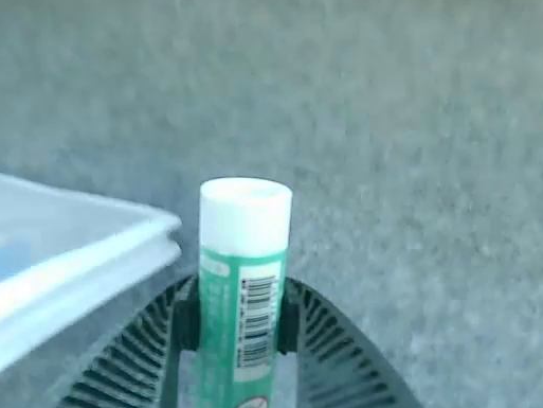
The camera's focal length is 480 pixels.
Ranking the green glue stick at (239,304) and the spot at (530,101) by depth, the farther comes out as the spot at (530,101).
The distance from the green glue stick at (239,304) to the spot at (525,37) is 266 millimetres.
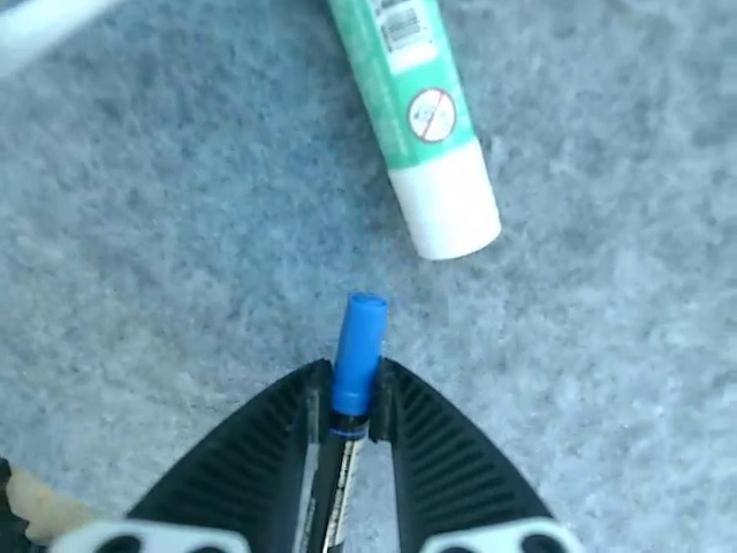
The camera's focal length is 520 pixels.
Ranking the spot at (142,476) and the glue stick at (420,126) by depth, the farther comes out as the spot at (142,476).
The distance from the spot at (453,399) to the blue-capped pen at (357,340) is 43 millimetres.
